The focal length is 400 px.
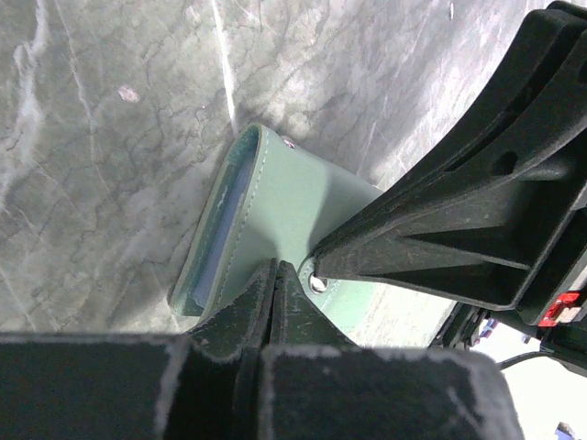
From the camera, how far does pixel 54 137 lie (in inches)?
3.99

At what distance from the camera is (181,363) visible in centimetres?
3.5

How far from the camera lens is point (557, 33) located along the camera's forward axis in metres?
0.122

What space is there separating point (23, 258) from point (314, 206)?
0.324 ft

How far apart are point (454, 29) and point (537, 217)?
139mm

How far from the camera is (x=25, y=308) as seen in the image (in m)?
0.109

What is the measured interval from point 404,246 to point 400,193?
21 millimetres

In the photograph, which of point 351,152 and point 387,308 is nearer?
point 351,152

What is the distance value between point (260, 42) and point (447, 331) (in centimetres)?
36.0

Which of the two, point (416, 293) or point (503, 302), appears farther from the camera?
point (416, 293)

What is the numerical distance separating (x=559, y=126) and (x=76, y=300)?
0.151m

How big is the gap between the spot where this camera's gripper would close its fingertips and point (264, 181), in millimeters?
33

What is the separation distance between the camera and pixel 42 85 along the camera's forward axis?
0.096m

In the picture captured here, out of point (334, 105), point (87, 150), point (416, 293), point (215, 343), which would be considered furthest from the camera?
point (416, 293)

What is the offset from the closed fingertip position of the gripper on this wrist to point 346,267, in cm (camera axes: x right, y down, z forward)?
(2.7, 0.1, 1.4)

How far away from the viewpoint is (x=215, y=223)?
14.3 centimetres

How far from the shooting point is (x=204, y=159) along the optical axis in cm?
13.5

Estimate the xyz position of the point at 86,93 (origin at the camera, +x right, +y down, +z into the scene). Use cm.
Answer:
(-5.4, -3.3, 10.3)

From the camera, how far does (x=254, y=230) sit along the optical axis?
0.143 meters

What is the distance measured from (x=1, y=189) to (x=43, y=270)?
25mm

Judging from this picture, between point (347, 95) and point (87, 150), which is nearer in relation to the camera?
point (87, 150)

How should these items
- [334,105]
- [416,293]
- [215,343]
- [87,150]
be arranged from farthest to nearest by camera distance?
[416,293] > [334,105] > [87,150] > [215,343]

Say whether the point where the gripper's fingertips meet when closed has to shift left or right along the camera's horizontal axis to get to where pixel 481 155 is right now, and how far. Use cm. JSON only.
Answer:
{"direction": "right", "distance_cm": 6.9}

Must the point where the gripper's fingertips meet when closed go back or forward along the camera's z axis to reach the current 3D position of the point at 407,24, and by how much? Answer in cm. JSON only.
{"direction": "forward", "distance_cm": 4.3}

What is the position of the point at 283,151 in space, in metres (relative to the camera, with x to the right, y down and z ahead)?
(-0.003, -0.024, 0.142)

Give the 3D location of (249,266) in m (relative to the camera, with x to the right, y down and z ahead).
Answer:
(-0.016, 0.017, 0.146)

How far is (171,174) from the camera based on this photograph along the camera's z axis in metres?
0.128
